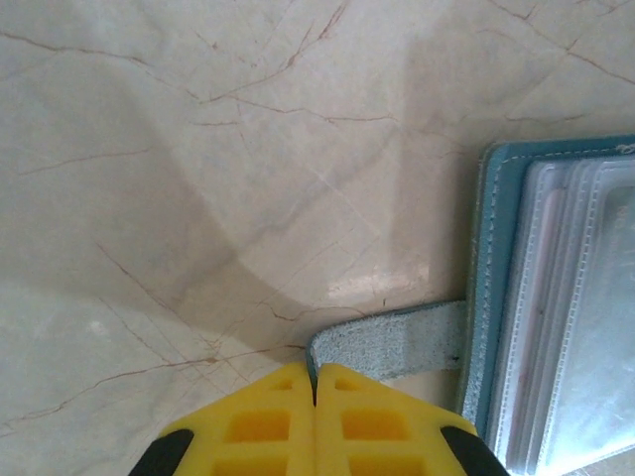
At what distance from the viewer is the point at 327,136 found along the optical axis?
0.282ft

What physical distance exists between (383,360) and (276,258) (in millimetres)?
43

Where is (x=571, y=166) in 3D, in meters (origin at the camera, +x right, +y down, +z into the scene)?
(0.063, -0.018, 0.094)

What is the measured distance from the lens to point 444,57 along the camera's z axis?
3.42 inches

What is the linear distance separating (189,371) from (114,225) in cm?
4.0

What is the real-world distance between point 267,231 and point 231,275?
1.3 centimetres

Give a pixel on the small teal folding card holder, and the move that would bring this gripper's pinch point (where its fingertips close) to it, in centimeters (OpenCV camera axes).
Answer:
(493, 258), offset (4.7, -3.0, 0.9)

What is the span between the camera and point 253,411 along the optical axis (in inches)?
2.75

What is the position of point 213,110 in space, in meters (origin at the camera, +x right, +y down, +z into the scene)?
(-0.020, -0.026, 0.079)

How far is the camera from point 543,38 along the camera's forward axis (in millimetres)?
91

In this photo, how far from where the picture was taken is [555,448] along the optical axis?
0.119 metres

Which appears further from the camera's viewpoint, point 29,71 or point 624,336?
point 624,336

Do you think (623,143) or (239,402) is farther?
(623,143)

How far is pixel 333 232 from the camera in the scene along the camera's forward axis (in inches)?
3.67

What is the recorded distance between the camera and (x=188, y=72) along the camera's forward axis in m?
0.075

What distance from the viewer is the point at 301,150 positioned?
0.280 feet

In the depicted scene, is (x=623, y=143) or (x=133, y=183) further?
(x=623, y=143)

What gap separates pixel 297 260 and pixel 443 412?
4.5 cm
